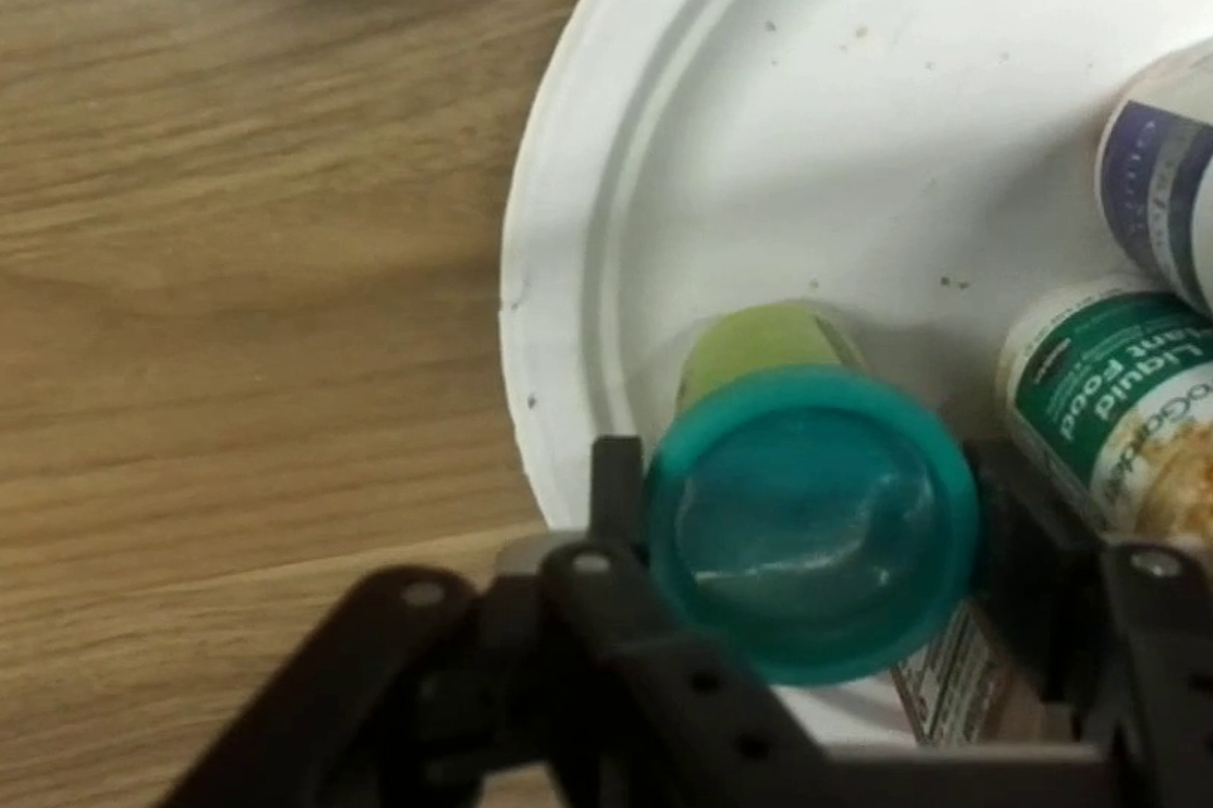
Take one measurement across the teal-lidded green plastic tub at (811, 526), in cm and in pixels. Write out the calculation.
Physical span ≈ 5.1 cm
Edges: (680, 409), (943, 627)
Span in pixels = √((943 − 680)² + (627 − 409)²) = 342 px
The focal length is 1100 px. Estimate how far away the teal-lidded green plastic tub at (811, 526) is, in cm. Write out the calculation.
Distance = focal length × physical span / span in pixels = 1100 × 5.1 / 342 = 16.4 cm
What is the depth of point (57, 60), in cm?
20.6
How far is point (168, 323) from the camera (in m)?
0.224
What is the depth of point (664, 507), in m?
0.164
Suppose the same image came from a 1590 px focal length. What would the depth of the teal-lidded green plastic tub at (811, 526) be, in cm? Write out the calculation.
Distance = focal length × physical span / span in pixels = 1590 × 5.1 / 342 = 23.7 cm
